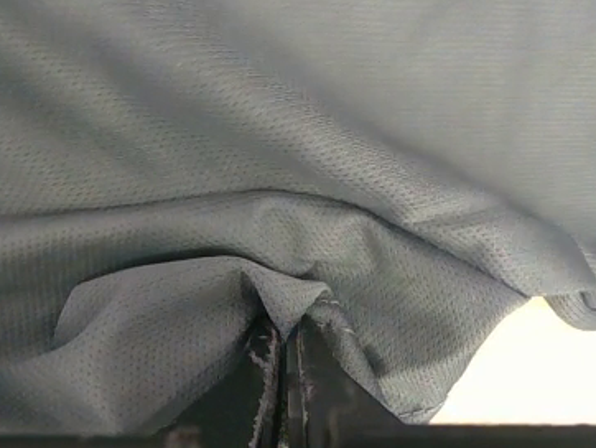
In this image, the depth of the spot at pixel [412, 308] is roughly 6.1 in.
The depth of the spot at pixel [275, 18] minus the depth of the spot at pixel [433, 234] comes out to -0.8 in.
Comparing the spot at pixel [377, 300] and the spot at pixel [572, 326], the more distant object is the spot at pixel [572, 326].
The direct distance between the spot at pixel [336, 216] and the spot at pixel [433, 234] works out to 1.0 in.
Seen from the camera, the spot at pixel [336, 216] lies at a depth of 5.6 in.
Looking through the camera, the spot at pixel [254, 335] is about 5.1 in away.
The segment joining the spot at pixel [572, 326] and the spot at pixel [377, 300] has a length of 2.5 in.
